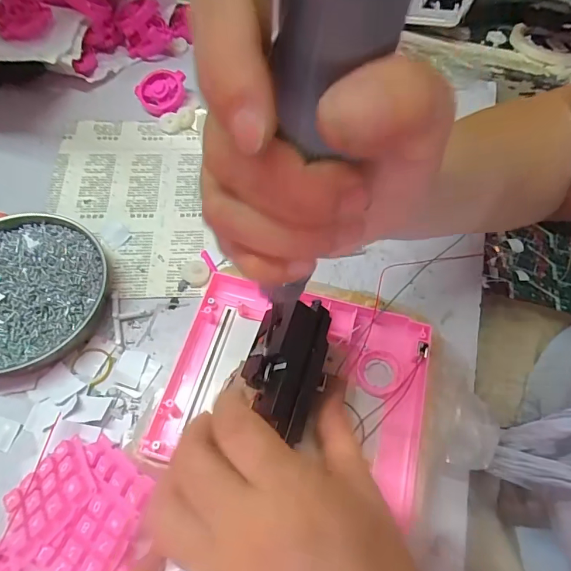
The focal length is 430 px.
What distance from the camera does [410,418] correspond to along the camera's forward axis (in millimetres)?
277

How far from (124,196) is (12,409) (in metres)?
0.20

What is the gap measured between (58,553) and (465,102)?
56.0cm

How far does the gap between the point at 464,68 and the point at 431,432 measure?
16.65 inches

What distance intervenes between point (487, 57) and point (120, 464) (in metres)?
0.56

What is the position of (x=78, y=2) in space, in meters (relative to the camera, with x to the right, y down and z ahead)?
(-0.218, -0.298, 0.451)

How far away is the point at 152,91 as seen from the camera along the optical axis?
453 mm

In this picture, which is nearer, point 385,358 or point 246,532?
point 246,532

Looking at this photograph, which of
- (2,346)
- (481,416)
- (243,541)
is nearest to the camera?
(243,541)

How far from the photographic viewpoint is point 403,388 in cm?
28.5

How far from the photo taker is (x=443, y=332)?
343 mm

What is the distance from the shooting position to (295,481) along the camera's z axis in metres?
0.18

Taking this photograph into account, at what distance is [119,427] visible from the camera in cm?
29.9

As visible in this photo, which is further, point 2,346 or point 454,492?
point 2,346

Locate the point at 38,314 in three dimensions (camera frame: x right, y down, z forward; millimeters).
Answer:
(-193, 23, 334)

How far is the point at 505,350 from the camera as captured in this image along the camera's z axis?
0.40m

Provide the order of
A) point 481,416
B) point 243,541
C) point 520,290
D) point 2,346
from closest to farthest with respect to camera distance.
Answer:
1. point 243,541
2. point 481,416
3. point 2,346
4. point 520,290

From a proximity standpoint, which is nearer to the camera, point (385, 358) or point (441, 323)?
point (385, 358)

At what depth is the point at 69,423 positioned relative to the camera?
29.2 cm

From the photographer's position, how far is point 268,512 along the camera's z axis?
171 millimetres

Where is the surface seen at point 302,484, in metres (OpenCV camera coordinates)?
(0.007, 0.082, 0.176)

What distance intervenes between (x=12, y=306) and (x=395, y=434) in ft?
0.99

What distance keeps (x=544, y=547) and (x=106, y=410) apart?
328 millimetres
